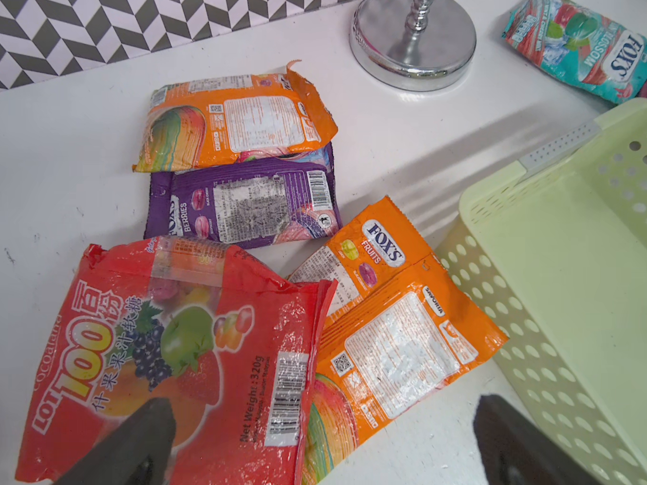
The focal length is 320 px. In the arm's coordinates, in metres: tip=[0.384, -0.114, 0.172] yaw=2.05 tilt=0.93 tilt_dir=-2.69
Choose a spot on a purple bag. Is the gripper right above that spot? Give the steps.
Purple bag: at (254, 204)
Where the gripper would land: (299, 396)
Error right in the image ≈ -0.038 m
Error up in the image ≈ 0.137 m
Image right, in the arm's axes = (cos(yaw), sin(yaw)) = (cos(2.05), sin(2.05)) = (-0.461, 0.887)
Image up, in the arm's axes = (-sin(yaw), cos(yaw)) = (-0.887, -0.461)
Move = error right · image right + error up · image up = -0.038 · (-0.461, 0.887) + 0.137 · (-0.887, -0.461) = (-0.104, -0.097) m
Goal = tip + move = (0.384, -0.114) + (-0.104, -0.097) = (0.280, -0.211) m
Length of the move = √((-0.104)² + (-0.097)²) = 0.142 m
Lined up (within 0.02 m)? 0.142 ≥ 0.02, so no
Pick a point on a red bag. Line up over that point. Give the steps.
Red bag: at (182, 322)
Where the gripper would land: (299, 396)
Error right in the image ≈ -0.075 m
Error up in the image ≈ 0.039 m
Image right, in the arm's axes = (cos(yaw), sin(yaw)) = (cos(2.05), sin(2.05)) = (-0.461, 0.887)
Image up, in the arm's axes = (-sin(yaw), cos(yaw)) = (-0.887, -0.461)
Move = error right · image right + error up · image up = -0.075 · (-0.461, 0.887) + 0.039 · (-0.887, -0.461) = (0.000, -0.085) m
Goal = tip + move = (0.384, -0.114) + (0.000, -0.085) = (0.384, -0.199) m
Length of the move = √(0.000² + (-0.085)²) = 0.085 m
Lined up to begin with (within 0.02 m)? 0.085 ≥ 0.02, so no
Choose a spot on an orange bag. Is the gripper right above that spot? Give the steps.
Orange bag: at (226, 120)
Where the gripper would land: (299, 396)
Error right in the image ≈ -0.065 m
Error up in the image ≈ 0.200 m
Image right, in the arm's axes = (cos(yaw), sin(yaw)) = (cos(2.05), sin(2.05)) = (-0.461, 0.887)
Image up, in the arm's axes = (-sin(yaw), cos(yaw)) = (-0.887, -0.461)
Move = error right · image right + error up · image up = -0.065 · (-0.461, 0.887) + 0.200 · (-0.887, -0.461) = (-0.147, -0.150) m
Goal = tip + move = (0.384, -0.114) + (-0.147, -0.150) = (0.237, -0.264) m
Length of the move = √((-0.147)² + (-0.150)²) = 0.210 m
Lined up (within 0.02 m)? 0.210 ≥ 0.02, so no
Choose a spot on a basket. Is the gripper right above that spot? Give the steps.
Basket: at (590, 245)
Where the gripper would land: (299, 396)
Error right in the image ≈ 0.258 m
Error up in the image ≈ 0.114 m
Image right, in the arm's axes = (cos(yaw), sin(yaw)) = (cos(2.05), sin(2.05)) = (-0.461, 0.887)
Image up, in the arm's axes = (-sin(yaw), cos(yaw)) = (-0.887, -0.461)
Move = error right · image right + error up · image up = 0.258 · (-0.461, 0.887) + 0.114 · (-0.887, -0.461) = (-0.220, 0.176) m
Goal = tip + move = (0.384, -0.114) + (-0.220, 0.176) = (0.164, 0.062) m
Length of the move = √((-0.220)² + 0.176²) = 0.282 m
Lined up (within 0.02 m)? 0.282 ≥ 0.02, so no
